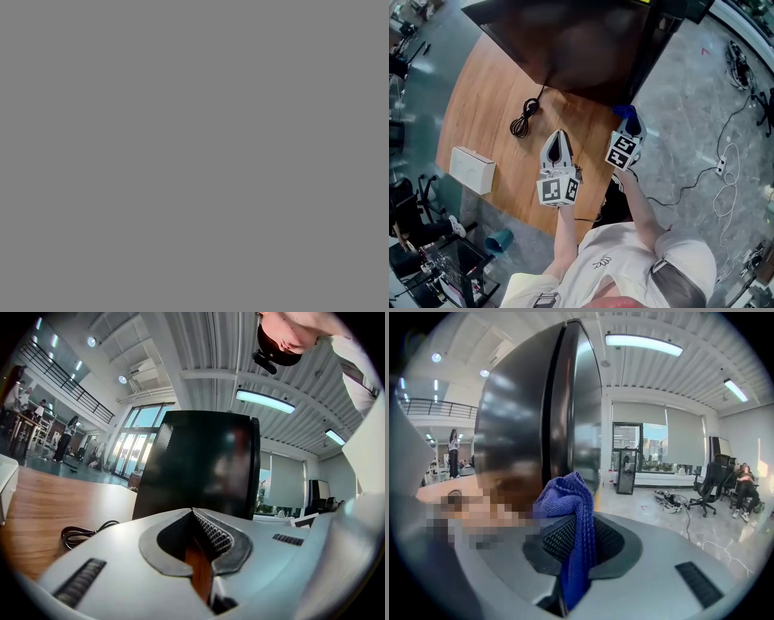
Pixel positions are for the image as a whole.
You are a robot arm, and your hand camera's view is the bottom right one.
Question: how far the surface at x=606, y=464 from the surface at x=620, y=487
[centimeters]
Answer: 81.9 cm.

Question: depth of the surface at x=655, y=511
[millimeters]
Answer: 1426 mm.

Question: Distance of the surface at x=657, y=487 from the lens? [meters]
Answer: 2.608 m.

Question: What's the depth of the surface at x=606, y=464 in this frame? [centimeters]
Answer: 269.3 cm.

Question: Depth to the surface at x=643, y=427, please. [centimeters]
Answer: 243.9 cm.

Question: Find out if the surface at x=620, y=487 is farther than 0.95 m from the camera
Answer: Yes.

